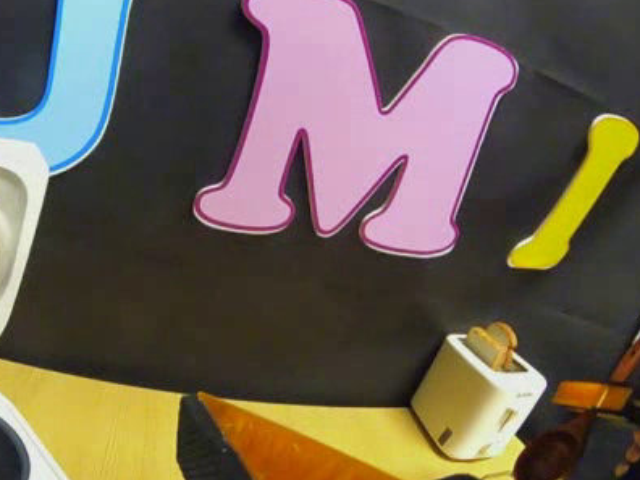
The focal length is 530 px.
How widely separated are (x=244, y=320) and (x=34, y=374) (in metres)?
0.311

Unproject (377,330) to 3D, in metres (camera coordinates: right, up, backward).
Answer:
(0.094, -0.149, -0.767)

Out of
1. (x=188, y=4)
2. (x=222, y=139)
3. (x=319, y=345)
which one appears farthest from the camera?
(x=319, y=345)

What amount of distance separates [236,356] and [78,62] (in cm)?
48.5

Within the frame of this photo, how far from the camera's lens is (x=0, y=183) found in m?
0.329

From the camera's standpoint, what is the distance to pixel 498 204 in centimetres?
72.2

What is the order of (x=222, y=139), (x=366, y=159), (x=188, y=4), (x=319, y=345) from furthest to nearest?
(x=319, y=345) → (x=366, y=159) → (x=222, y=139) → (x=188, y=4)

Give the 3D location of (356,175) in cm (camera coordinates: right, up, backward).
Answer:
(4.5, 8.2, -61.1)

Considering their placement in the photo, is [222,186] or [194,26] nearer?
[194,26]

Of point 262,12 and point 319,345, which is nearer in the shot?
point 262,12

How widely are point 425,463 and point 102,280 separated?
2.006 feet

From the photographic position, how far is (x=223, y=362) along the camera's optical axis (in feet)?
2.340

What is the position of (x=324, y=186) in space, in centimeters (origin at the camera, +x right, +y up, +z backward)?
(0.5, 6.8, -60.3)

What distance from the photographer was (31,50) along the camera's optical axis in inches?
16.77

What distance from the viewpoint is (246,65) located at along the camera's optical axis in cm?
51.8

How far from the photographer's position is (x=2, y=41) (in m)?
0.409

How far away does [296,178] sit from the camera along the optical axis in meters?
0.593

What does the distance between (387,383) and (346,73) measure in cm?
55.8

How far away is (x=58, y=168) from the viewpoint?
0.488 metres

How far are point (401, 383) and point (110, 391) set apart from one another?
0.476 metres

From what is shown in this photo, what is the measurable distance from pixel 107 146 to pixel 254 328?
0.343 metres

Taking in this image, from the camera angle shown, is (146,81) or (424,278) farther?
(424,278)

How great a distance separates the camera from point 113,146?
503mm
